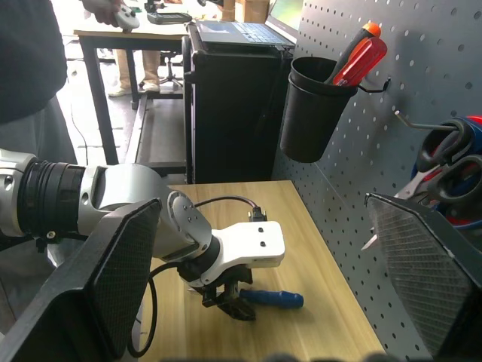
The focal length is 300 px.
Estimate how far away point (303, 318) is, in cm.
39.2
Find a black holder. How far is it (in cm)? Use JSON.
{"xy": [315, 103], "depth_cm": 35.1}
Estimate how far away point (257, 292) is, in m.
0.400
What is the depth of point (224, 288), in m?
0.343
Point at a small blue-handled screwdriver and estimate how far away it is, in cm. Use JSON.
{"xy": [283, 299], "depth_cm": 38.8}
